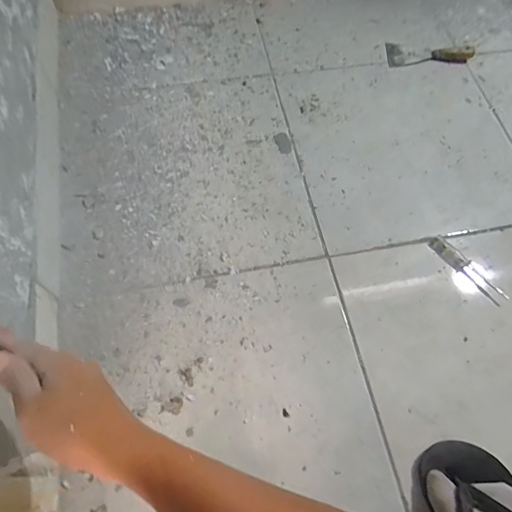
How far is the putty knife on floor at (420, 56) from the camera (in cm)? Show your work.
Edge pixels: (386, 55), (475, 55)
True size ~ 18.0 cm
Size in pixels = 475 - 386 = 89 px
Focal length ~ 420 px
Depth = focal length * true size / size in pixels = 420 * 18.0 / 89 = 84.9 cm
